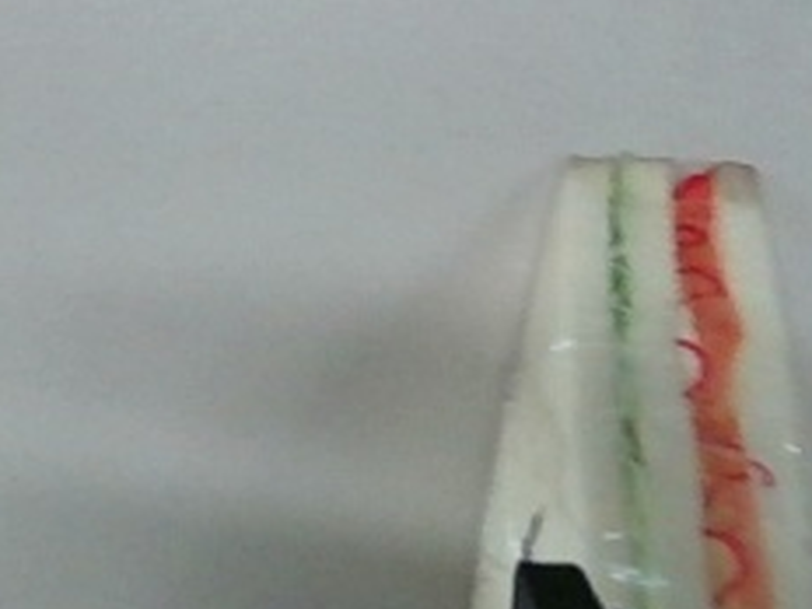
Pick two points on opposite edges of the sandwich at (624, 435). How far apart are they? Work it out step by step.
Real size ~ 6.8 cm
Opposite edges: (502, 422), (801, 455)
Size in the image = sqrt((801 - 502)**2 + (455 - 422)**2) = 301 px
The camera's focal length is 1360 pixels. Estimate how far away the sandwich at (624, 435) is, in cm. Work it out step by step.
Distance = focal length * real size / size in the image = 1360 * 6.8 / 301 = 30.7 cm
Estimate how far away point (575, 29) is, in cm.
34.3
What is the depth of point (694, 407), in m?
0.294
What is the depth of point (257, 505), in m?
0.361
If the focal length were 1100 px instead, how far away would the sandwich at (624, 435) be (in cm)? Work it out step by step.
Distance = focal length * real size / size in the image = 1100 * 6.8 / 301 = 24.9 cm
